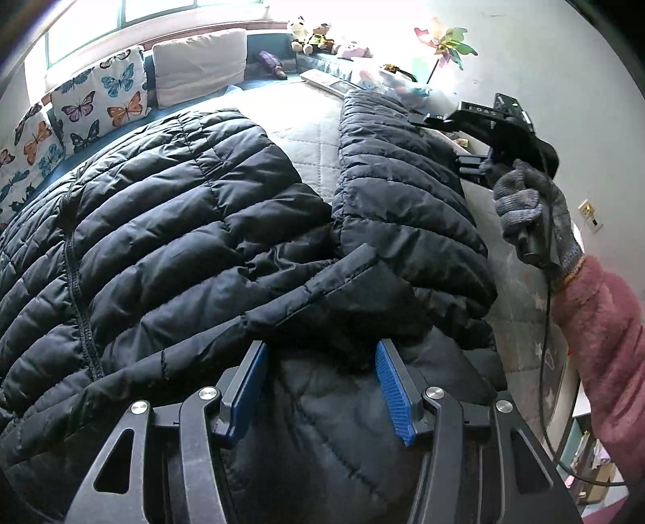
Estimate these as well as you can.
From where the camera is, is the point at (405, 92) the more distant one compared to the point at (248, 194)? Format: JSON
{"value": true}
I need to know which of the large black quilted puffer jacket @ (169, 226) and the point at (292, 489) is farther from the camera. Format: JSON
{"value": "large black quilted puffer jacket @ (169, 226)"}
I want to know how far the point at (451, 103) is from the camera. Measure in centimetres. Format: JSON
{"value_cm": 108.3}
